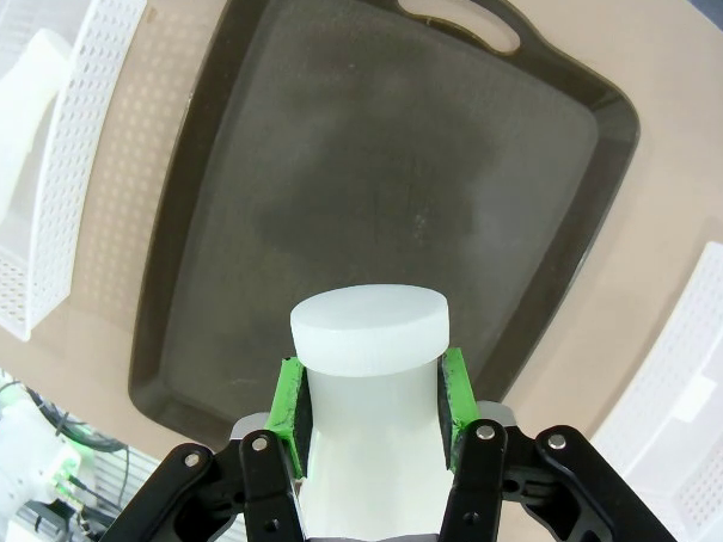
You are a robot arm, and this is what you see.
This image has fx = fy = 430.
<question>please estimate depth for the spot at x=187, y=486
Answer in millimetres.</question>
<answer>85mm.</answer>
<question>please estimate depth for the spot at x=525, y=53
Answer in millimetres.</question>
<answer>246mm.</answer>
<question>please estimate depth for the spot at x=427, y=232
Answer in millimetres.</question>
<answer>302mm.</answer>
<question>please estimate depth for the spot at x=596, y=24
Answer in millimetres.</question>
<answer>247mm.</answer>
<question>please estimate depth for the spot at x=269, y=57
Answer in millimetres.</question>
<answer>271mm.</answer>
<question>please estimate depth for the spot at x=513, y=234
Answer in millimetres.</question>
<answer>299mm.</answer>
